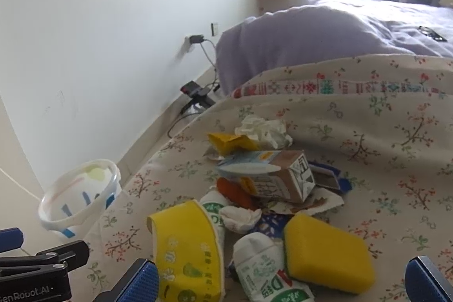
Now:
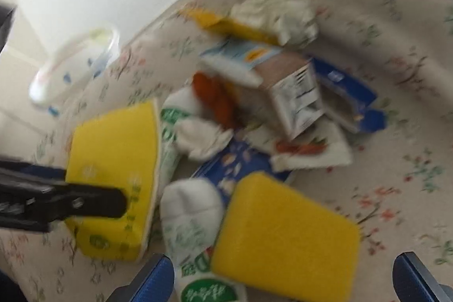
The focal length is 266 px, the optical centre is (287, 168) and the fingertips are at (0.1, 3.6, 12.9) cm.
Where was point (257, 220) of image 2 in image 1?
[311, 239]
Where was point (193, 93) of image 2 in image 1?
[219, 193]
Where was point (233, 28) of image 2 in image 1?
[243, 142]
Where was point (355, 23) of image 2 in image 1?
[315, 127]
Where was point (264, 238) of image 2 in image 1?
[318, 249]
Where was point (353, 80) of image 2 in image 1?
[321, 165]
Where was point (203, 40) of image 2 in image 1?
[201, 162]
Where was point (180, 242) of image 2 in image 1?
[258, 274]
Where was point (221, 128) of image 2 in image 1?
[250, 209]
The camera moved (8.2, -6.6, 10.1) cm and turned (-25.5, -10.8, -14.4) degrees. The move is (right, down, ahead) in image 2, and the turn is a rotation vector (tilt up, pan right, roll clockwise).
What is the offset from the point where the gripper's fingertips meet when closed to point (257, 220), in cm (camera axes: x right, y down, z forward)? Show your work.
Match in image 1: (311, 239)
Lens distortion: small
Corrected for the turn = (311, 239) rotated by (25.5, 10.8, 14.4) degrees = (358, 130)
Shift in x = 358 − 257 = 101 px
Pixels from centre = 358 − 287 = 71 px
Depth = (focal length × move right − pixels from centre × move ahead) / shift = (266 × 8.2 − 71 × 10.1) / 101 = (2181.2 − 717.1) / 101 = 1464.1 / 101 = 14.5 cm
Right of the camera = (x − centre x) × depth / focal length = (257 − 287) × 14.5 / 266 = -1.6 cm
Down from the camera = (y − centre y) × depth / focal length = (220 − 168) × 14.5 / 266 = 2.8 cm
Offset = (right, down, depth) − fingertips = (-1.6, 2.8, 14.5) − (0.1, 3.6, 12.9) = (-1.7, -0.8, 1.6) cm
Between the fingers? no
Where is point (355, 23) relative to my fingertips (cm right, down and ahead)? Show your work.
Match in image 1: (315, 127)
Lens distortion: too large to triangulate
Estimated depth ≈ 23.4 cm
Right of the camera ≈ 6.8 cm
Down from the camera ≈ -14.6 cm
Offset = (right, down, depth) − fingertips = (6.8, -14.6, 23.4) − (0.1, 3.6, 12.9) = (6.7, -18.2, 10.5) cm
Between the fingers? no
